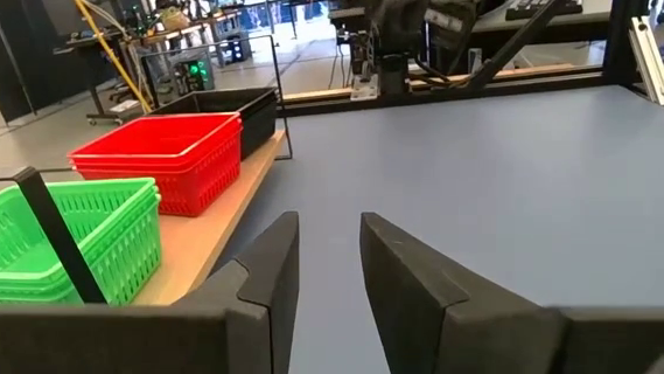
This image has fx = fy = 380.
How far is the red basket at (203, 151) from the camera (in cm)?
38.2
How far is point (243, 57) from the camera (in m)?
5.009
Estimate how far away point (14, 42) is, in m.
4.423
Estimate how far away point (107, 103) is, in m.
4.594
